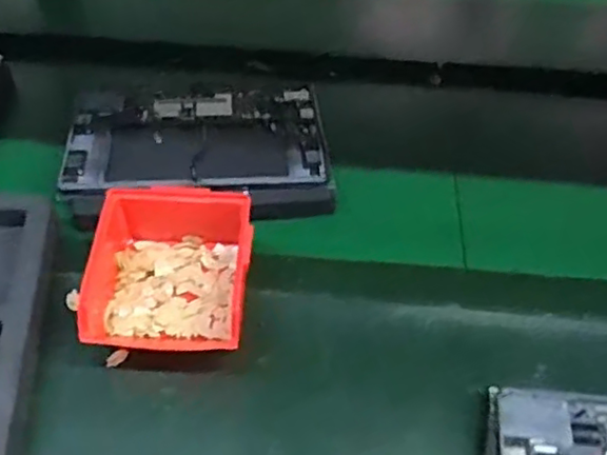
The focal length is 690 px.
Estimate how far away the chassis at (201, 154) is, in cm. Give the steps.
Opposite edges: (61, 161), (327, 147)
True span ≈ 27.2 cm
Span in the image = sqrt((327 - 61)^2 + (161 - 147)^2) = 266 px
Distance from the camera = focal length * true span / span in the image = 690 * 27.2 / 266 = 70.6 cm
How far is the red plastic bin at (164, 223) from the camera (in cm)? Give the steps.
Opposite edges: (84, 269), (248, 269)
True span ≈ 13.5 cm
Span in the image = 248 - 84 = 164 px
Distance from the camera = focal length * true span / span in the image = 690 * 13.5 / 164 = 56.8 cm
